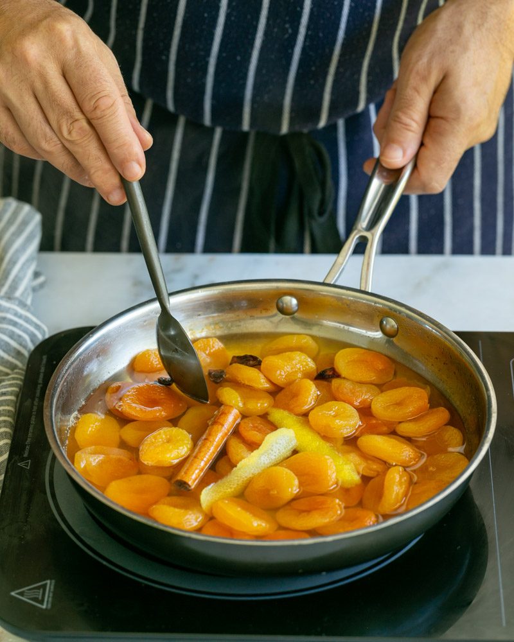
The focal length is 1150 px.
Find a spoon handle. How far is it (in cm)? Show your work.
Location: (147, 241)
Endpoints: (128, 180), (166, 310)
Apparent span = sqrt((166 - 128)^2 + (310 - 180)^2) = 135 px
Actual span ≈ 7.9 cm
Distance = focal length * actual span / apparent span = 1150 * 7.9 / 135 = 67.3 cm
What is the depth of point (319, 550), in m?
0.56
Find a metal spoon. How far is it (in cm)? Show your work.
Location: (166, 322)
Endpoints: (129, 182), (193, 397)
Apparent span = sqrt((193 - 129)^2 + (397 - 182)^2) = 224 px
Actual span ≈ 13.8 cm
Distance = focal length * actual span / apparent span = 1150 * 13.8 / 224 = 70.8 cm
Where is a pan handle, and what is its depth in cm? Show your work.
Location: (372, 219)
Endpoints: (333, 282), (414, 156)
Apparent span = sqrt((414 - 333)^2 + (282 - 156)^2) = 150 px
Actual span ≈ 10.1 cm
Distance = focal length * actual span / apparent span = 1150 * 10.1 / 150 = 77.4 cm
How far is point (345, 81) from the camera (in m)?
0.92
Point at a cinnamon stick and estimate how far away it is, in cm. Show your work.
Location: (207, 447)
Endpoints: (180, 489), (234, 407)
Apparent span = sqrt((234 - 180)^2 + (489 - 407)^2) = 98 px
Actual span ≈ 5.6 cm
Distance = focal length * actual span / apparent span = 1150 * 5.6 / 98 = 65.7 cm
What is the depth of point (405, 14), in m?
0.91
